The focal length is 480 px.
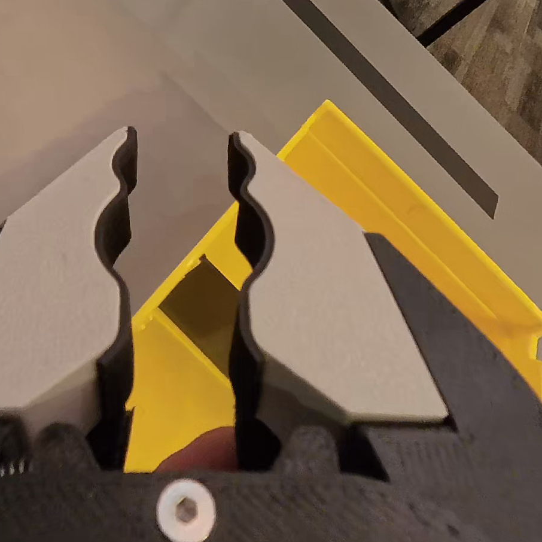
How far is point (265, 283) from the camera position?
0.279ft

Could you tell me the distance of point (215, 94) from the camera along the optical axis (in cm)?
40.2

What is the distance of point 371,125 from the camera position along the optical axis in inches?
20.67

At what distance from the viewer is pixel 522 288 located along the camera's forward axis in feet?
1.900

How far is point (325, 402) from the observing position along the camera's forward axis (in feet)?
0.234

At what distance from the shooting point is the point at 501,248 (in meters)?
0.583

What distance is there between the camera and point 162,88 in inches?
14.47

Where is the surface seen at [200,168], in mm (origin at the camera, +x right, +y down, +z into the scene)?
(-59, -86, 367)

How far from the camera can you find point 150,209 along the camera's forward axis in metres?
0.328

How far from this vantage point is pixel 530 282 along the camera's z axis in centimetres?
59.4
